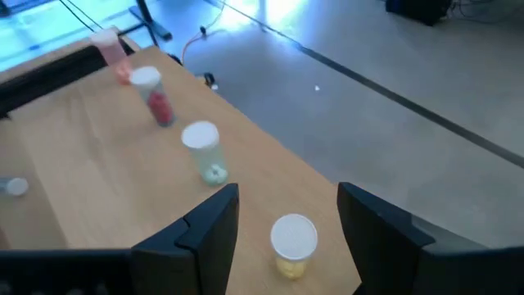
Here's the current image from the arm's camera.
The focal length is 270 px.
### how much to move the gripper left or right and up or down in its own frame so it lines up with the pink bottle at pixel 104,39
left: 19.0 cm; up: 6.5 cm

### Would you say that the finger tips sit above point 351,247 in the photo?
yes

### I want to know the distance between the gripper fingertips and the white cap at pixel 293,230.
approximately 4.9 cm

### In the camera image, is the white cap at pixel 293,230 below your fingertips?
yes

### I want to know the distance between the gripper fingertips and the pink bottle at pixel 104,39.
approximately 29.4 cm

